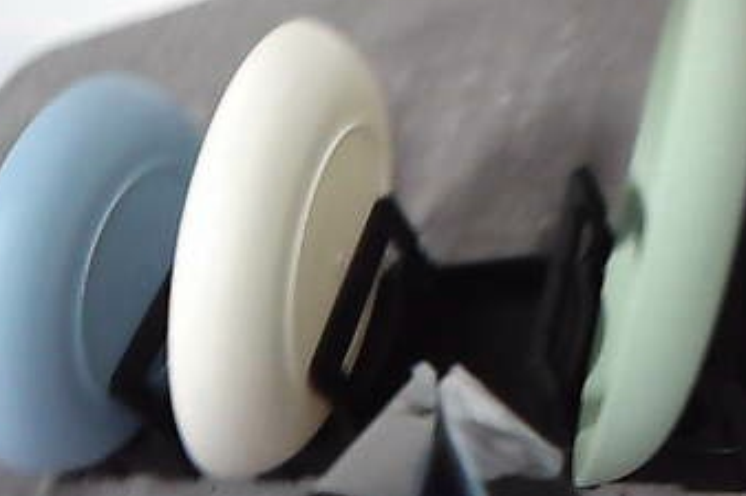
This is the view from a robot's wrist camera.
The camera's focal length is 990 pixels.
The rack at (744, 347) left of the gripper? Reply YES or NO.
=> NO.
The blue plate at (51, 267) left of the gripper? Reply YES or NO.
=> YES.
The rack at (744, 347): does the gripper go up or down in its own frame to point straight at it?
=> In the end effector's frame, pointing straight at the rack at (744, 347) requires the gripper to move down.
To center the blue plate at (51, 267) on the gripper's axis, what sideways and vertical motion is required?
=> To line the gripper up with the blue plate at (51, 267) in its own frame, it should move 6.5 inches left and 4.1 inches down.
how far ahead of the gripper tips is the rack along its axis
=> The rack lies ahead of the gripper tips, along the gripper axis, by 6.7 inches.
